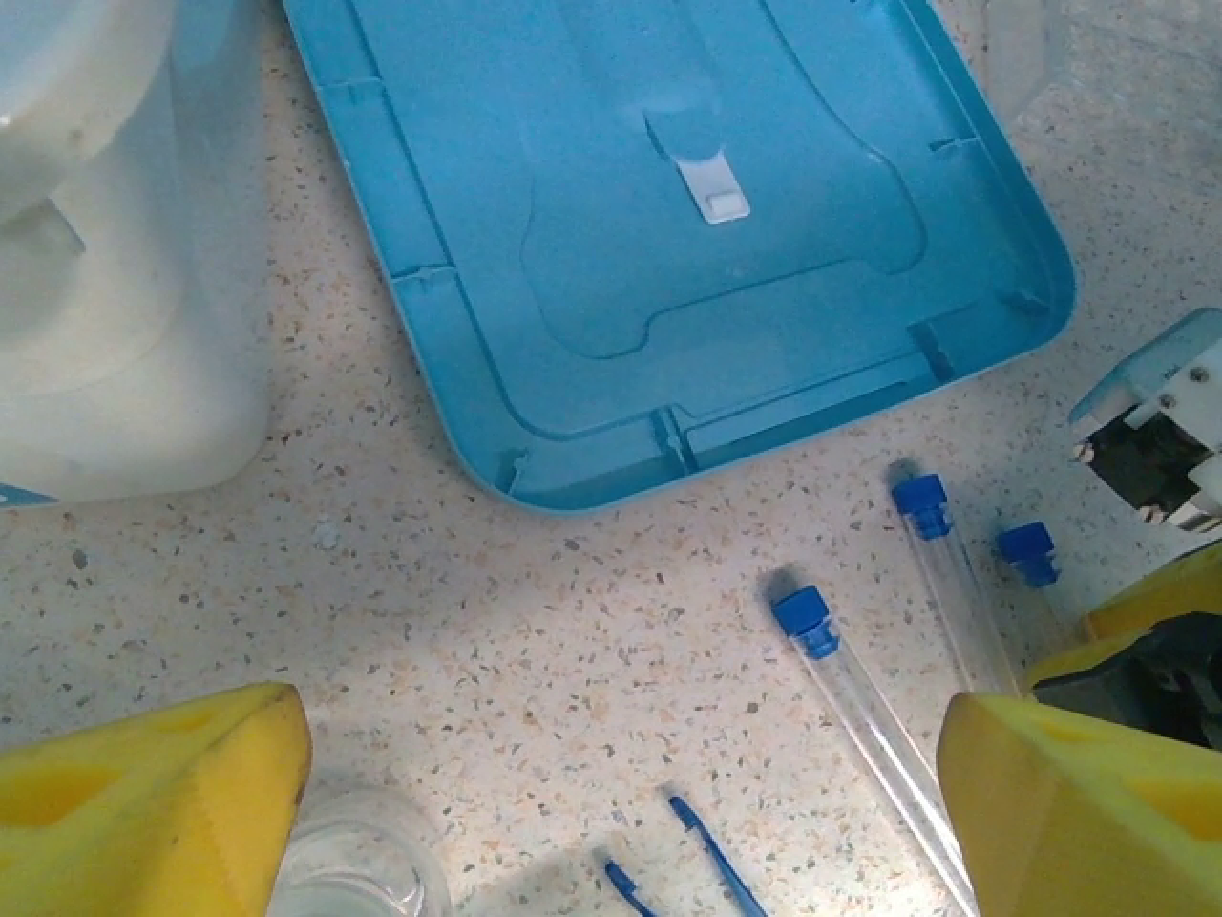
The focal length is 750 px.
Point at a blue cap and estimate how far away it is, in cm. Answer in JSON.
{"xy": [919, 497], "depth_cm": 24.8}
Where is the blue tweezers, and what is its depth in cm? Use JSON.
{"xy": [621, 879], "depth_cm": 20.2}
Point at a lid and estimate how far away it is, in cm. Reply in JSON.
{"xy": [694, 234], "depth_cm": 26.3}
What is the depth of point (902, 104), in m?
0.302
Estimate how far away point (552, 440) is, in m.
0.233
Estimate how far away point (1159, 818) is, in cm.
6.2
